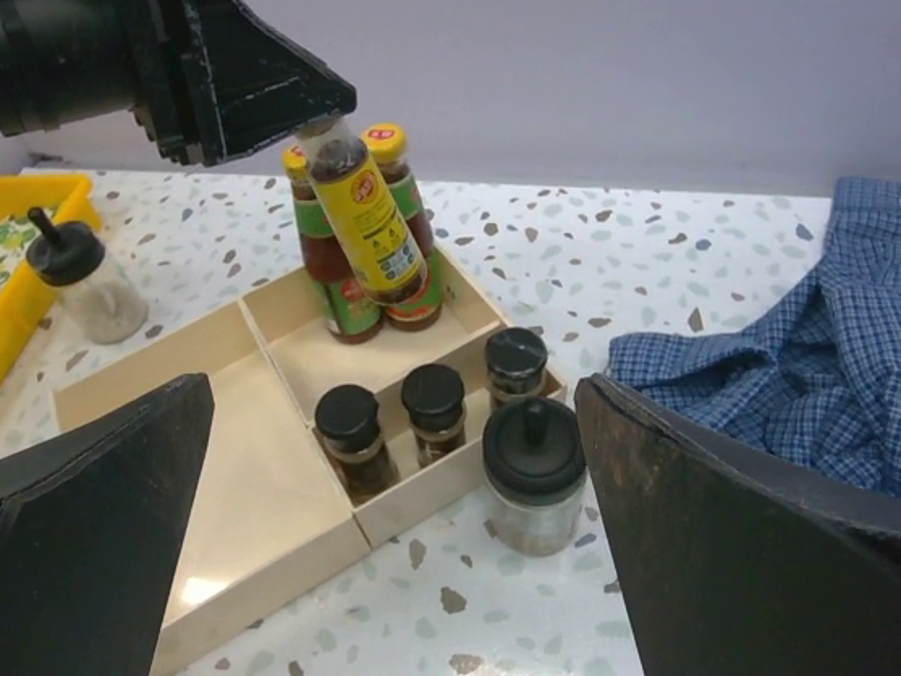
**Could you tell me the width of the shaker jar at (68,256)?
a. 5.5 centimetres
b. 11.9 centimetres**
a.

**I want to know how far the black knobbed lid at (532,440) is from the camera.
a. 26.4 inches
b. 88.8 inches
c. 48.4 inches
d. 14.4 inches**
d.

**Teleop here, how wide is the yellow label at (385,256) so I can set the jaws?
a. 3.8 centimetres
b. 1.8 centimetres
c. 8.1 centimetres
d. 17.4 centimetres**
a.

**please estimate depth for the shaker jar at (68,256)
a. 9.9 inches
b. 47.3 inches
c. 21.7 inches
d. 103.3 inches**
c.

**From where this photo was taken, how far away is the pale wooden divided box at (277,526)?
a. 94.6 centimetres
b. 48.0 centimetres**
b.

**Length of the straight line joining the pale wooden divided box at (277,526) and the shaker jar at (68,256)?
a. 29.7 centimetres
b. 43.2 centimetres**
a.

